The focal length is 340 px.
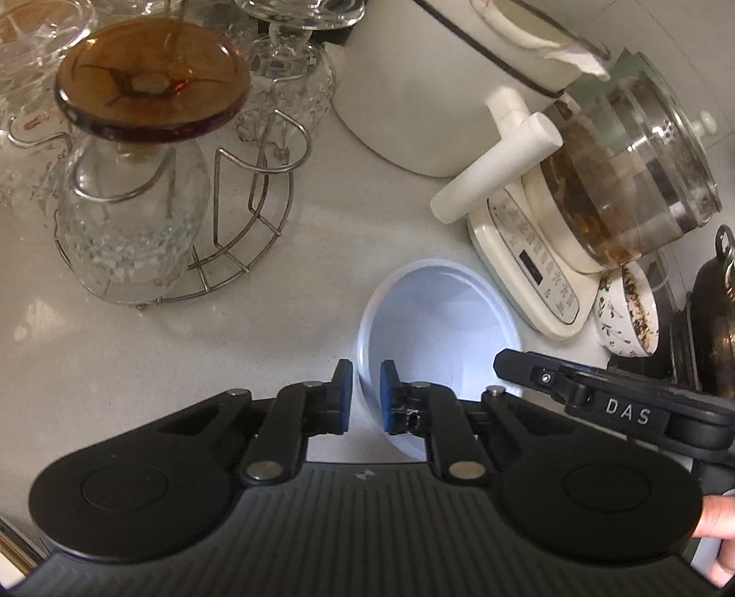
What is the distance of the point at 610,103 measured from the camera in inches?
8.00

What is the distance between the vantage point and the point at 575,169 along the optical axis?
242mm

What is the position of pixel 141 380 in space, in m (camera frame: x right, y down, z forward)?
(-0.120, 0.049, 0.150)

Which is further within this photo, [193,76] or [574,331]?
[574,331]

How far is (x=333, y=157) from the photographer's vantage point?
25.1 centimetres

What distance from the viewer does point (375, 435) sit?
19.8 cm

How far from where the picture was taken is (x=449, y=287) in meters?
0.21

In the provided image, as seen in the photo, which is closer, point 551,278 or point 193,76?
point 193,76

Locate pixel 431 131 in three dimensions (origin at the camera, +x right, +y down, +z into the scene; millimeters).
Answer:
(47, -115, 230)

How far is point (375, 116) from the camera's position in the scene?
0.24 meters

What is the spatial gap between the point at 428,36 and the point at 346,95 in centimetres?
9.3

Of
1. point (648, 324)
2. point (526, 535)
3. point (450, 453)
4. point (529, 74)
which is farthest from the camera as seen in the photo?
point (648, 324)

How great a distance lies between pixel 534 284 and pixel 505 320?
71 mm

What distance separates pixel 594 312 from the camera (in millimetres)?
333

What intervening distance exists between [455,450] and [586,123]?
295mm

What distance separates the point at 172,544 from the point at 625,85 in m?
0.37

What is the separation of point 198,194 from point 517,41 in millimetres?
187

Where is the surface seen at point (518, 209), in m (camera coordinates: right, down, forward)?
(0.136, -0.071, 0.281)

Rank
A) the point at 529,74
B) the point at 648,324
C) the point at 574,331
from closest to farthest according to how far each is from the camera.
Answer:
the point at 529,74, the point at 574,331, the point at 648,324

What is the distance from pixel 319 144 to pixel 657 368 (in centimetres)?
58.7

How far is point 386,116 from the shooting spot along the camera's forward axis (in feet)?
0.77

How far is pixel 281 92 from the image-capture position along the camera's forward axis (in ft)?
0.48

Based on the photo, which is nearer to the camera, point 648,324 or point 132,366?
point 132,366
